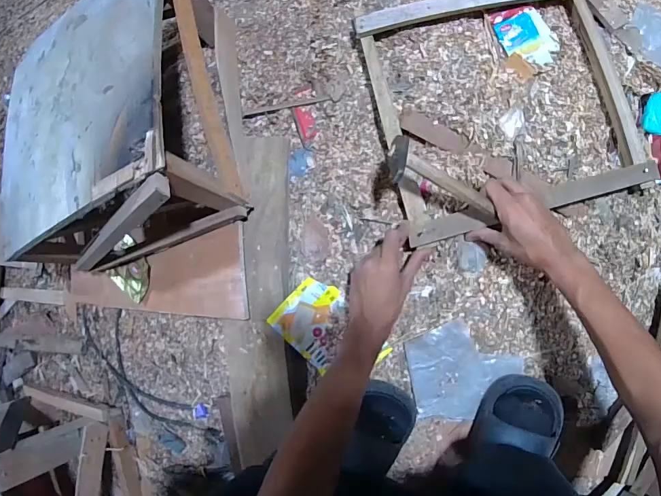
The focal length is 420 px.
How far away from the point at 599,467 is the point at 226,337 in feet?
1.929

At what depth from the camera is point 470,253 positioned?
510 millimetres

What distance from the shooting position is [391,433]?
0.497m

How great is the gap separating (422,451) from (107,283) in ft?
1.770

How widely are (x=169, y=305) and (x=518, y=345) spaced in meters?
0.498

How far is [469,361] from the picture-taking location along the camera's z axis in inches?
20.58

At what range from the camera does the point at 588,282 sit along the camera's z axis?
1.221 ft

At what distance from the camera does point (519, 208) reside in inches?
16.60

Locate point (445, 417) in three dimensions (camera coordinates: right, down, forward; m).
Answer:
(0.150, 0.240, 0.539)

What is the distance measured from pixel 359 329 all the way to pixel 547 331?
269 millimetres

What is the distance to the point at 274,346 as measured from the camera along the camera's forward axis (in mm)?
563

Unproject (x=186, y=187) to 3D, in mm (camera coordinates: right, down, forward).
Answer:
(-159, -62, 435)

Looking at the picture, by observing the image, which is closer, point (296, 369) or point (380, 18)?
point (380, 18)

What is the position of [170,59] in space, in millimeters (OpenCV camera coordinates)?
(-292, -307, 631)

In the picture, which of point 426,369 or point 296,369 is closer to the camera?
point 426,369

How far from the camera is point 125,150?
0.359 m

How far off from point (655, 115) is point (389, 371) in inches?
21.04

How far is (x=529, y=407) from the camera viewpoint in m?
0.455

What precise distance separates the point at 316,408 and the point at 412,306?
0.232 meters

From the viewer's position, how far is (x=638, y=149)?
0.443m
